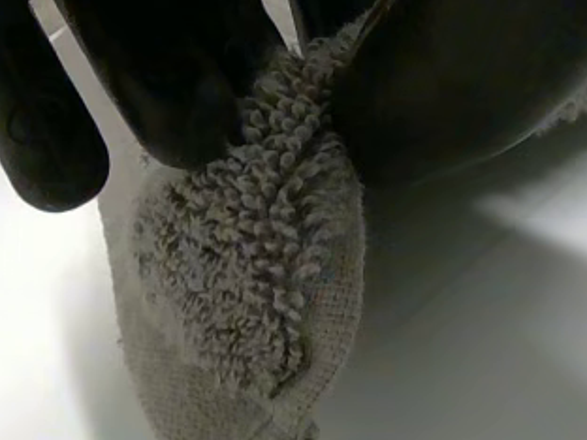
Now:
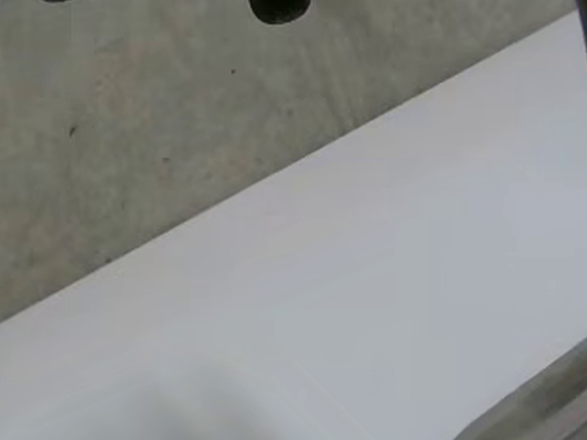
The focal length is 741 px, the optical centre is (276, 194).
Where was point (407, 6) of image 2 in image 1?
out of view
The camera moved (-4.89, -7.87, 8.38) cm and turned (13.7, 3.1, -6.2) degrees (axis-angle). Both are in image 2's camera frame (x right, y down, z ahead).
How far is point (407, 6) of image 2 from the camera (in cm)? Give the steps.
In image 1: out of view, so can't triangulate
Estimated depth ≈ 62.8 cm
